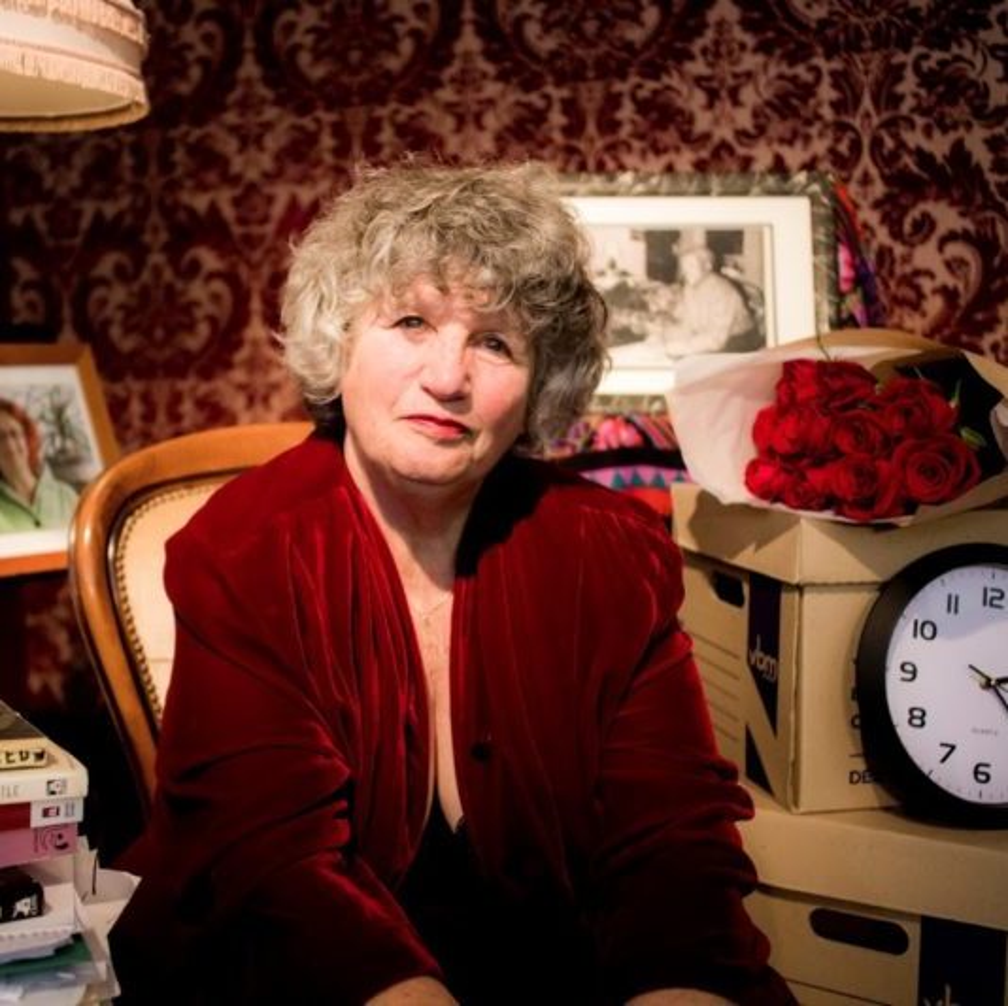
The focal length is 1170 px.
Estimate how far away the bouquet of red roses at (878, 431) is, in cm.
160.4
